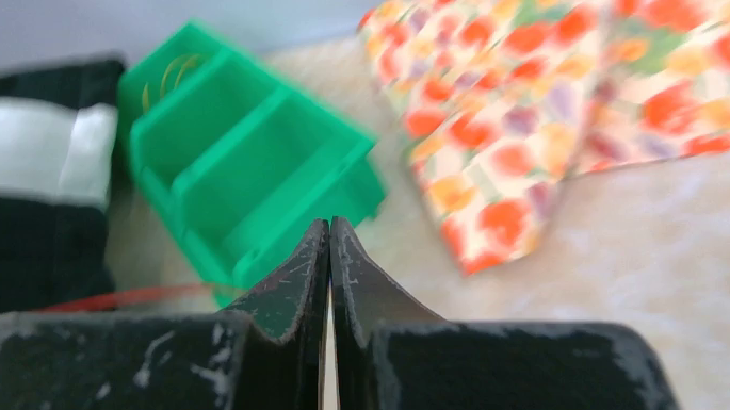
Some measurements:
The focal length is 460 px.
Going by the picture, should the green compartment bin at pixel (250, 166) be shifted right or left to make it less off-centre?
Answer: right
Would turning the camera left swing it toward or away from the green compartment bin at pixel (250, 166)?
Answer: toward
